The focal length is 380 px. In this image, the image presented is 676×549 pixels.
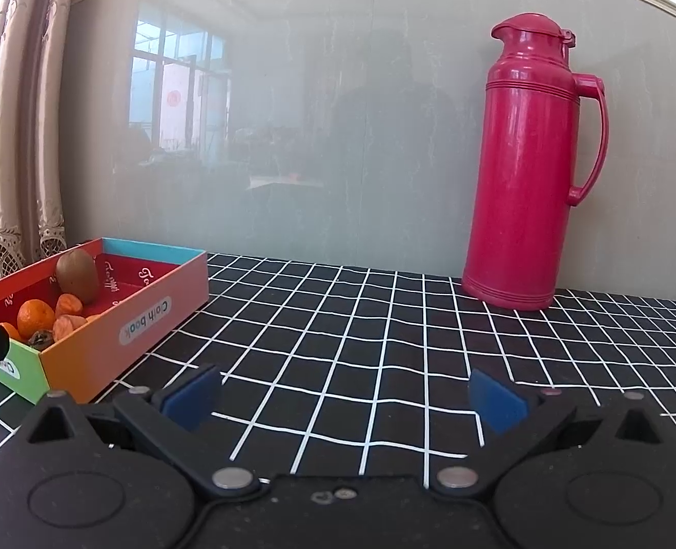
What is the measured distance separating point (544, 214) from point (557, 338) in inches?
5.81

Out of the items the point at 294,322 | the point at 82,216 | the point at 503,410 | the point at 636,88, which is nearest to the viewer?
the point at 503,410

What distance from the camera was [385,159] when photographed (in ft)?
1.755

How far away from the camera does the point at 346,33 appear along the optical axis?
0.486m

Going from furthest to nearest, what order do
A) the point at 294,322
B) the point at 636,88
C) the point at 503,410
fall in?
the point at 636,88 → the point at 294,322 → the point at 503,410

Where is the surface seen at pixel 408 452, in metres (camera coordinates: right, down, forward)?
(0.044, 0.111, 0.218)

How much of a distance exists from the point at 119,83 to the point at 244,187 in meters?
0.346

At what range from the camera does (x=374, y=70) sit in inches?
19.60

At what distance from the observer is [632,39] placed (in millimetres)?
388

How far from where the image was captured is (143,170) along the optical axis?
0.608 meters

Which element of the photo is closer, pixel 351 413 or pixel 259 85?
pixel 351 413

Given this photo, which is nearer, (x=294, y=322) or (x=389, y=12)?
(x=294, y=322)

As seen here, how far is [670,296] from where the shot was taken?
0.494 metres

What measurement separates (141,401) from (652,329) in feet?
1.844

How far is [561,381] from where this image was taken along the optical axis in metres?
0.288

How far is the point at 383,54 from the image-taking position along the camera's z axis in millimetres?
487

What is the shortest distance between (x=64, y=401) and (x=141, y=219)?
2.152 feet

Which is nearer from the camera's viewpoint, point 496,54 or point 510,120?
point 510,120

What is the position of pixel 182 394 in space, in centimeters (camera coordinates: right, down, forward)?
(-4.3, 3.3, 9.6)

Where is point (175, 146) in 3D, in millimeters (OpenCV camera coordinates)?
(-279, -219, 585)

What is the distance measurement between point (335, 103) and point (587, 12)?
17.56 inches

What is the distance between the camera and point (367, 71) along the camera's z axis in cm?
50.0

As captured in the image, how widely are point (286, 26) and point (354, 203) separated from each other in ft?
0.995
